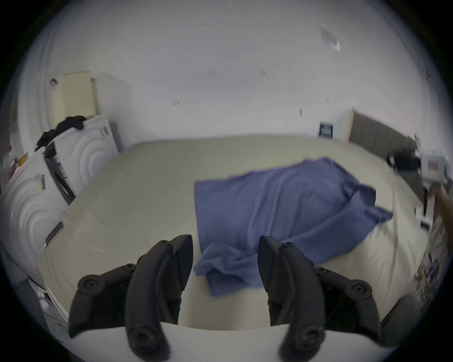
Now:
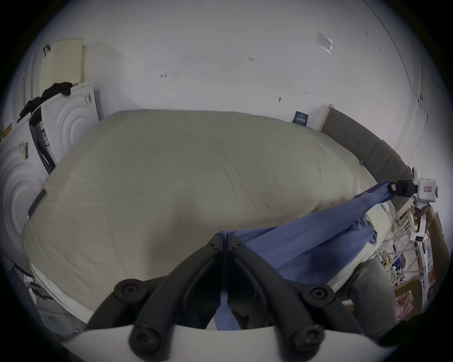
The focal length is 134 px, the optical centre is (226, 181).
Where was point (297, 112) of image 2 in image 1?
[321, 124]
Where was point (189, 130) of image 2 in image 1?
[205, 162]
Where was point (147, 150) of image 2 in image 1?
[157, 190]
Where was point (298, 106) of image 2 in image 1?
[320, 116]
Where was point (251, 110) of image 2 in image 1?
[273, 128]
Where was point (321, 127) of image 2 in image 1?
[349, 136]
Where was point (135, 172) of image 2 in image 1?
[143, 218]
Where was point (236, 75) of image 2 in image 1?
[251, 93]
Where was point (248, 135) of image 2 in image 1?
[271, 161]
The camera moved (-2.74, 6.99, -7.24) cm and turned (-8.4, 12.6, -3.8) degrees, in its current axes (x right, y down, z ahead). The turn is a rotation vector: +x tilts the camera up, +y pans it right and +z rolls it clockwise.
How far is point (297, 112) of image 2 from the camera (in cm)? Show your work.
In image 1: (321, 124)
Lens distortion: too large to triangulate
Depth ≈ 109.0 cm
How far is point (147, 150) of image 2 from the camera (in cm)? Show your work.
In image 1: (157, 190)
Lens distortion: too large to triangulate
Depth ≈ 42.5 cm
